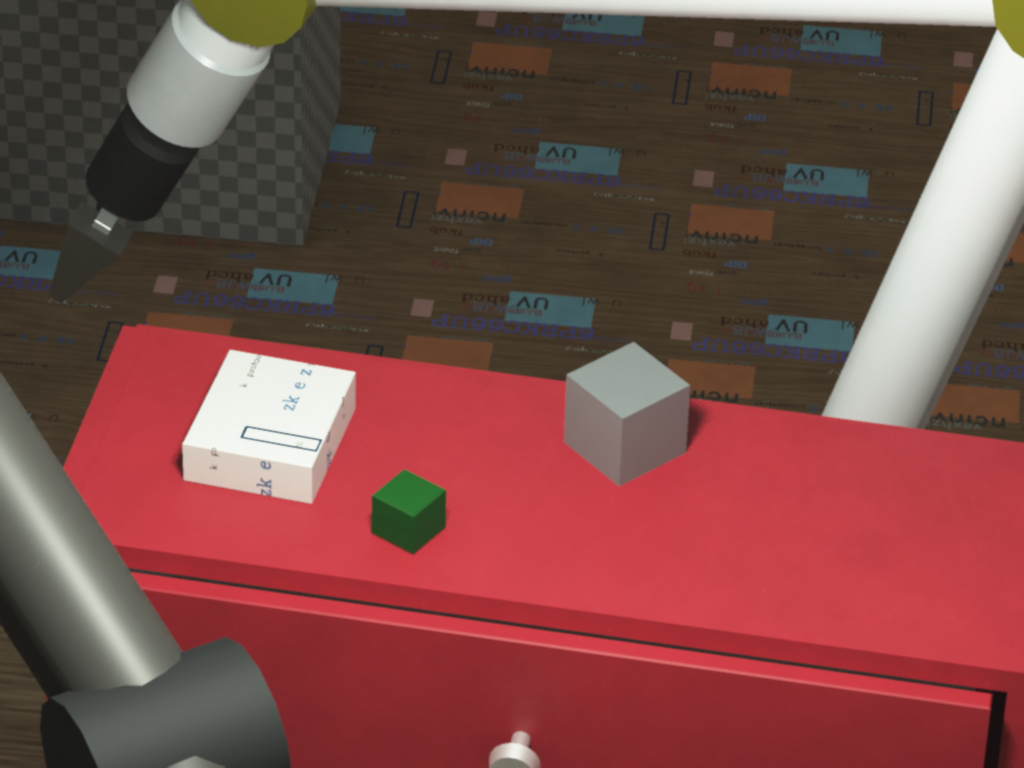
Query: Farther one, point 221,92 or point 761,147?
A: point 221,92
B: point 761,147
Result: B
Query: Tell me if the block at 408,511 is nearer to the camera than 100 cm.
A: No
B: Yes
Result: A
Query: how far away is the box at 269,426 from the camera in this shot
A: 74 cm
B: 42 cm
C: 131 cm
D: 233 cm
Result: D
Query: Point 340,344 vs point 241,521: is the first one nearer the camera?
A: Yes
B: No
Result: B
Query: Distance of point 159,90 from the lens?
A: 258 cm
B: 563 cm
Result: A
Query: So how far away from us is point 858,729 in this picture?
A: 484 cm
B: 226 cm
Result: B
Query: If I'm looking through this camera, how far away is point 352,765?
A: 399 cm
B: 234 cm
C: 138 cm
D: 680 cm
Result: B
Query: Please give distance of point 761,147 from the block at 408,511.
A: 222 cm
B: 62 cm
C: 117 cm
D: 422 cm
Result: A
